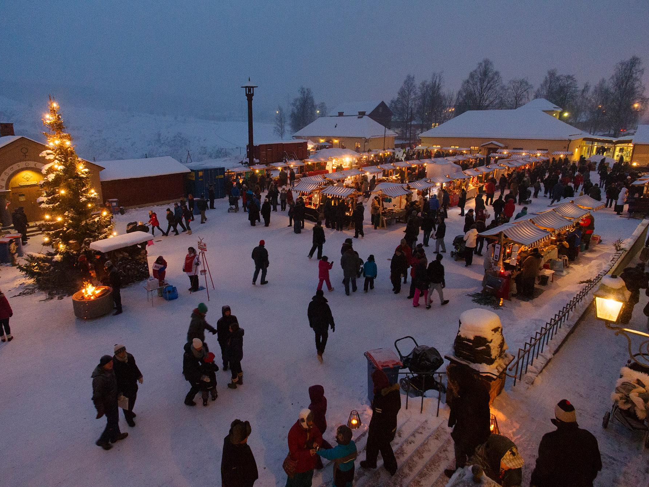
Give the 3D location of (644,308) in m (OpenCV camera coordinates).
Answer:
(6.10, 1.25, 7.40)

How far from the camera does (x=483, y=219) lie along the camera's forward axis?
14.1 meters

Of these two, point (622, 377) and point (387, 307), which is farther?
point (387, 307)

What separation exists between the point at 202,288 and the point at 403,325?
214 inches

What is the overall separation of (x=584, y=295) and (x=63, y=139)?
13.8 metres

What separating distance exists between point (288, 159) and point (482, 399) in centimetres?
3510

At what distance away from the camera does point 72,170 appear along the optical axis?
10.6 meters

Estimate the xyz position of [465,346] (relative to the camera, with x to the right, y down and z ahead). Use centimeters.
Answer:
(189, 137, 510)

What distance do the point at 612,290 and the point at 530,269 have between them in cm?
522

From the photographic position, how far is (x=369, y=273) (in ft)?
32.0

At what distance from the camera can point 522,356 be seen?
5.70 meters

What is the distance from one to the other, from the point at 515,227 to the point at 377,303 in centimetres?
449

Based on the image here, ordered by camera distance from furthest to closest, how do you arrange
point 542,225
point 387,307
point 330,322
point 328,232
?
point 328,232 → point 542,225 → point 387,307 → point 330,322

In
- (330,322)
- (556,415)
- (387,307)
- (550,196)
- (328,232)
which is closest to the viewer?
(556,415)

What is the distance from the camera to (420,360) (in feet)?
19.0

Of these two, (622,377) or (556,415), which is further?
(622,377)

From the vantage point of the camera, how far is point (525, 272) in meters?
9.63

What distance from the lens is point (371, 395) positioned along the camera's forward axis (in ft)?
18.5

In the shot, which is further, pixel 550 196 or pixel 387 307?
pixel 550 196

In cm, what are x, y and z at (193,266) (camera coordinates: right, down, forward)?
(-344, 61, 969)

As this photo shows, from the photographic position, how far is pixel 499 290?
935cm

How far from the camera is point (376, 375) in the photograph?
3.88 meters

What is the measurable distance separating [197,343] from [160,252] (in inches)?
348
